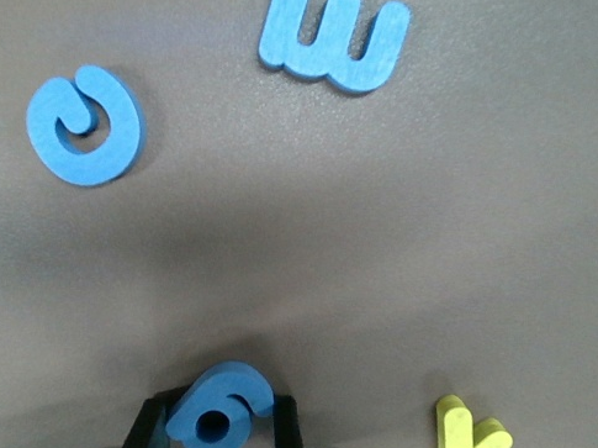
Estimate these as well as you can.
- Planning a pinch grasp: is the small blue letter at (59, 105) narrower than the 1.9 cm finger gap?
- nope
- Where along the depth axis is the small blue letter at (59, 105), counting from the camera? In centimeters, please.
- about 13.0 cm
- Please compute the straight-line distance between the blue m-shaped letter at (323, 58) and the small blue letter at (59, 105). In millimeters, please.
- about 72 mm
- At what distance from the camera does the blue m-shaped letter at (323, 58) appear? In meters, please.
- about 0.125 m
